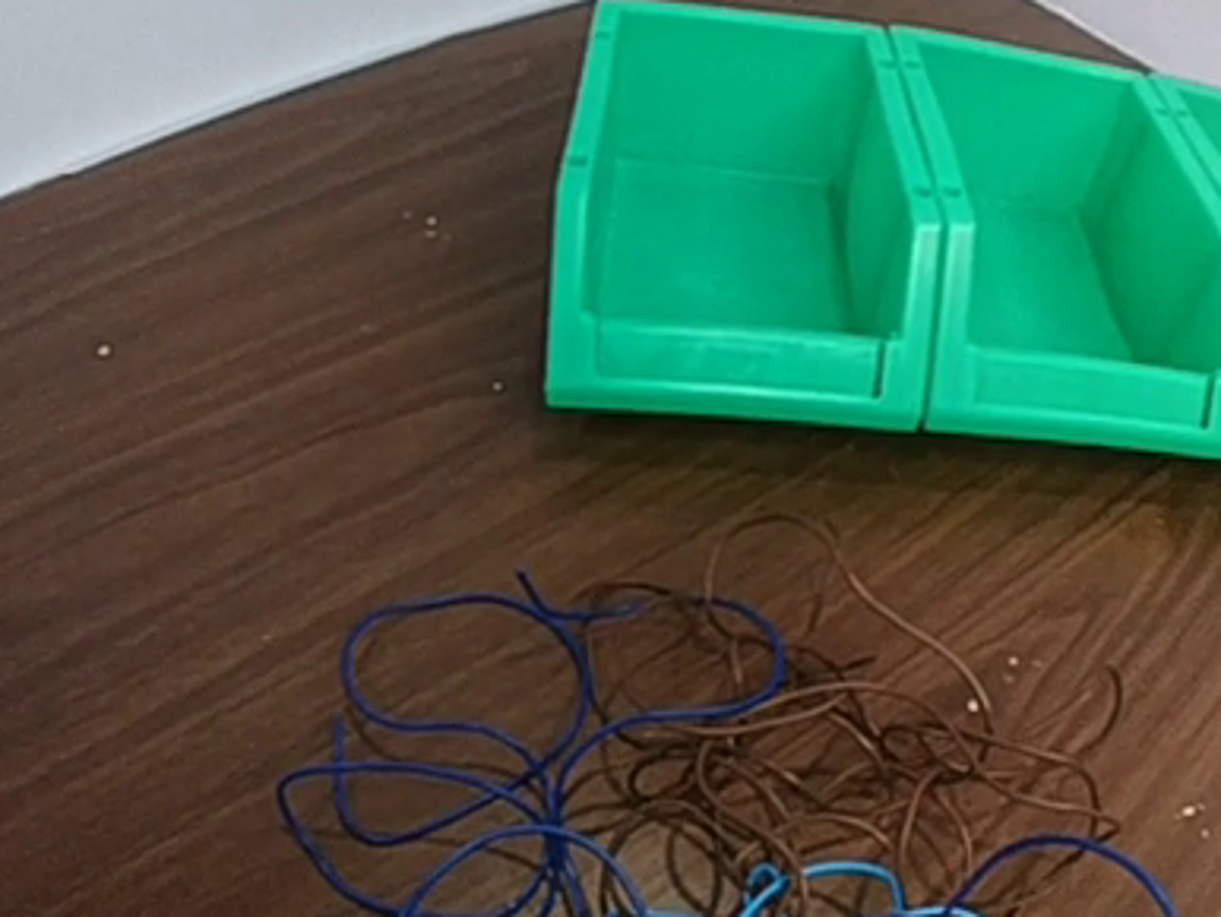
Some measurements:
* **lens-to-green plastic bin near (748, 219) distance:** 439 millimeters.
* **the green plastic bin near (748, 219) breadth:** 119 millimeters.
